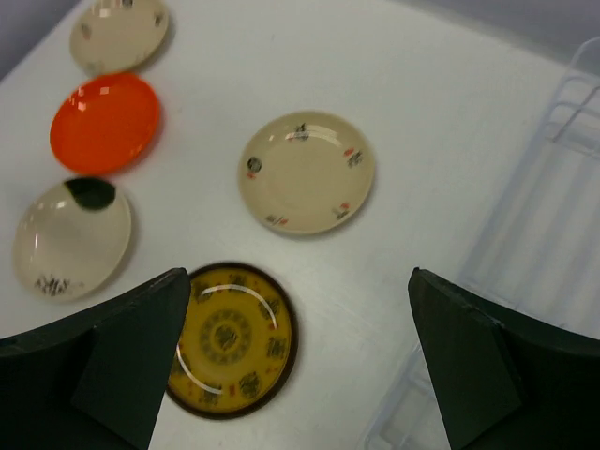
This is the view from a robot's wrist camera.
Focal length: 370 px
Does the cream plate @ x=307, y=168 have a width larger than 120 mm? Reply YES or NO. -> YES
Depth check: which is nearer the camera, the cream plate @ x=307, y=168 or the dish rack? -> dish rack
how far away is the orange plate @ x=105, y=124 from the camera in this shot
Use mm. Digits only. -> 490
